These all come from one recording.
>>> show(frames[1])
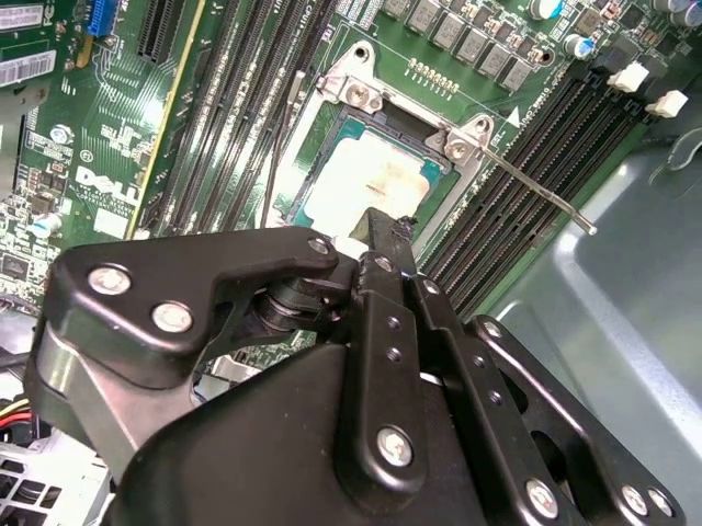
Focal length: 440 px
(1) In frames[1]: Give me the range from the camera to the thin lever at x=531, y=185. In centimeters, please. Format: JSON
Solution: {"result_cm": 15.6}
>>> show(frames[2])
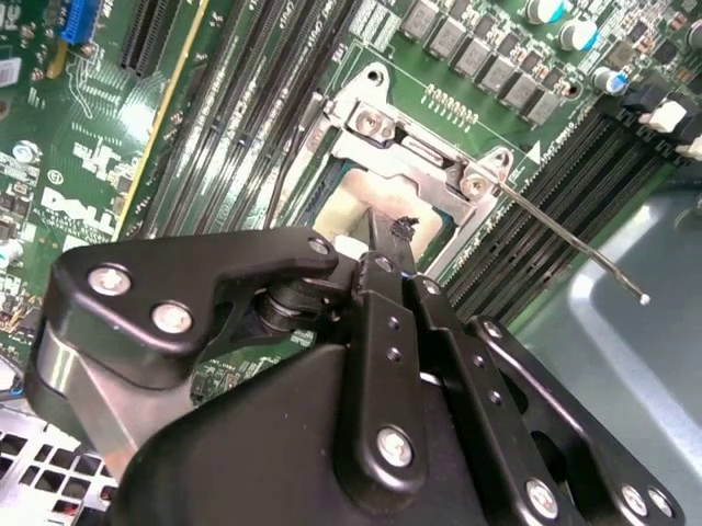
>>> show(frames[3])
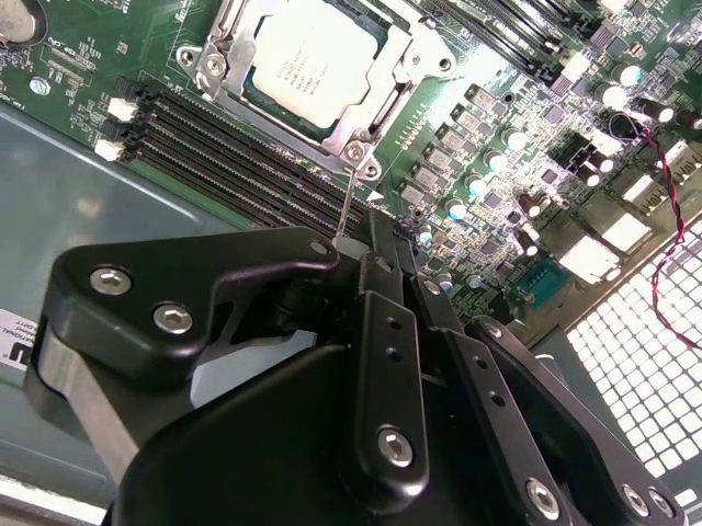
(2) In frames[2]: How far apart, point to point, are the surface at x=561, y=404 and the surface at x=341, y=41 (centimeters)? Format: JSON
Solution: {"result_cm": 12.1}
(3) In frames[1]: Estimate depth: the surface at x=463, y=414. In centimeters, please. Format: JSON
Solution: {"result_cm": 8.2}
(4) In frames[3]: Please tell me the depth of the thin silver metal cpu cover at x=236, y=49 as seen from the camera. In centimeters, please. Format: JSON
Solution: {"result_cm": 17.6}
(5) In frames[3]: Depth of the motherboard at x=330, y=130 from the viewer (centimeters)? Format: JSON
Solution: {"result_cm": 19.3}
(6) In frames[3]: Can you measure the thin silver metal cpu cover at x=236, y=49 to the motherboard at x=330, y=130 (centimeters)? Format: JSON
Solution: {"result_cm": 5.0}
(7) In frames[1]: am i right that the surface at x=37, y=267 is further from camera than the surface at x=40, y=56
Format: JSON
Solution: {"result": true}
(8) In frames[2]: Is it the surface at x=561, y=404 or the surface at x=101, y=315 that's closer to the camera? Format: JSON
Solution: {"result": "surface at x=101, y=315"}
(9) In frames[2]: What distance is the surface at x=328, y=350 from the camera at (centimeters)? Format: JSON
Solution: {"result_cm": 8.6}
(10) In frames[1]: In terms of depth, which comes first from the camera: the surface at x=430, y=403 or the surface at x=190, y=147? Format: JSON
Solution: {"result": "surface at x=430, y=403"}
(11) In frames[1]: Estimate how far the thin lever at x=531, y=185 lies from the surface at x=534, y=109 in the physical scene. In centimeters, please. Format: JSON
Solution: {"result_cm": 3.7}
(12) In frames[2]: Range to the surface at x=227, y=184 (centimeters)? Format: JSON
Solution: {"result_cm": 15.9}
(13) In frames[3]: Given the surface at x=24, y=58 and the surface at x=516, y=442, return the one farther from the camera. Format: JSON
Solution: {"result": "surface at x=24, y=58"}
